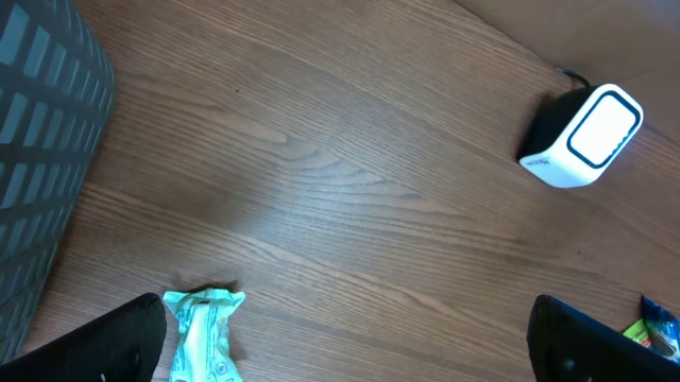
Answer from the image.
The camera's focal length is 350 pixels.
Under 19 inches from my fingertips to the teal packet at pixel <202, 309>? Answer yes or no. -> yes
